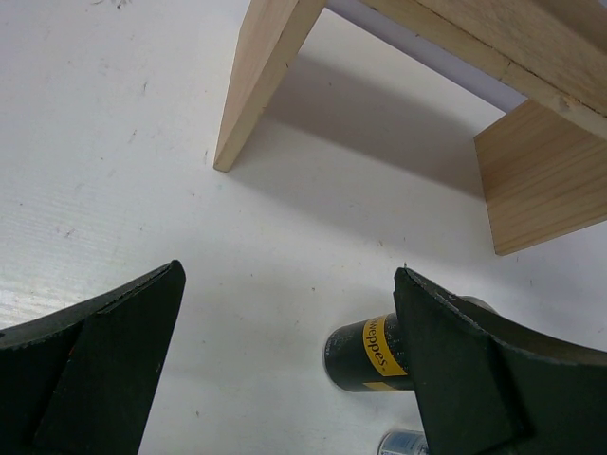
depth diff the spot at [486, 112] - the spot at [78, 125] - 0.316 meters.
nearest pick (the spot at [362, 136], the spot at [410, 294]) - The spot at [410, 294].
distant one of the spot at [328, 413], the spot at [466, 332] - The spot at [328, 413].
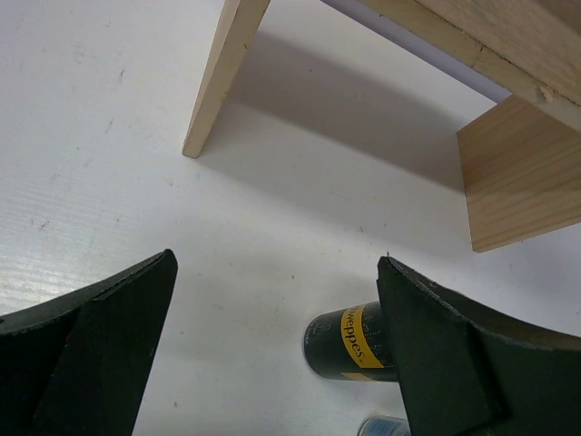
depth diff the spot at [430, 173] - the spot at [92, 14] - 0.146 meters.
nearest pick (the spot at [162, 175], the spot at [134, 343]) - The spot at [134, 343].
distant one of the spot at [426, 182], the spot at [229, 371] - The spot at [426, 182].
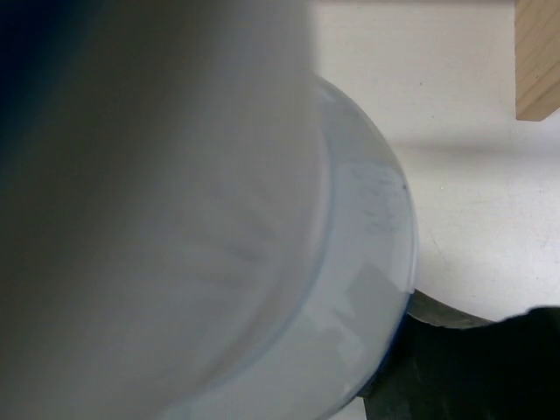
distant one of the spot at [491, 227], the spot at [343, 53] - The spot at [343, 53].
